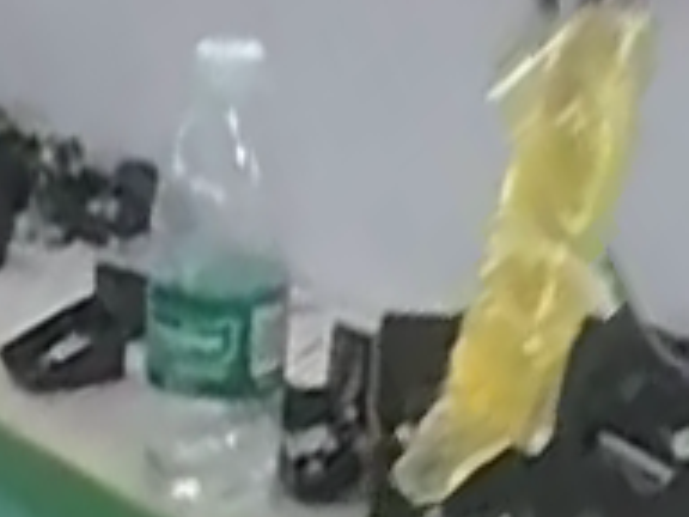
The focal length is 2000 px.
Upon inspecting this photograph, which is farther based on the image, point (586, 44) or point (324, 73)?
point (324, 73)

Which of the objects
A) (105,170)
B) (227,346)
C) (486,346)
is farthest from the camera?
(105,170)

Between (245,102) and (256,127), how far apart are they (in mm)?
16

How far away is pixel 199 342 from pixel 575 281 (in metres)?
0.693

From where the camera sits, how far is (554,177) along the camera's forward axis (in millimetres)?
275

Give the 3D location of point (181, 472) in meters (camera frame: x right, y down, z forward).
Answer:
(-0.083, 0.109, 1.023)

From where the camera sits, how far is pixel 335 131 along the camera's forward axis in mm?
1009

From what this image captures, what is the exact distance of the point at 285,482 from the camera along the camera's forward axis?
1043mm

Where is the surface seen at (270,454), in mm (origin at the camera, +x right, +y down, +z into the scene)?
(-38, 100, 1029)

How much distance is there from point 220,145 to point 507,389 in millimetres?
707

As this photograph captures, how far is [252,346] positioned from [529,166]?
70.2 cm

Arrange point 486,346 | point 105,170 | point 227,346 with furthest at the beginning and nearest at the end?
point 105,170
point 227,346
point 486,346

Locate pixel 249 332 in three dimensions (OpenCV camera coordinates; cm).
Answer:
(-4.6, 3.6, 96.9)

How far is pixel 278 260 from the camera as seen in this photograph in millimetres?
1014

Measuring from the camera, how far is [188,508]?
40.84 inches

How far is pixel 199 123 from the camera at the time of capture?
3.194ft

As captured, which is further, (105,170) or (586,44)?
(105,170)

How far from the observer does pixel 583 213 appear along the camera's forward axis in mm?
274

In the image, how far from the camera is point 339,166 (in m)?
1.020

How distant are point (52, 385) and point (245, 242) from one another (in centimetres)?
22.9

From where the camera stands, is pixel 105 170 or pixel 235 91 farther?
pixel 105 170

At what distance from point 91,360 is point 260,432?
19.3 cm

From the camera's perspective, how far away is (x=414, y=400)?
91.0 cm
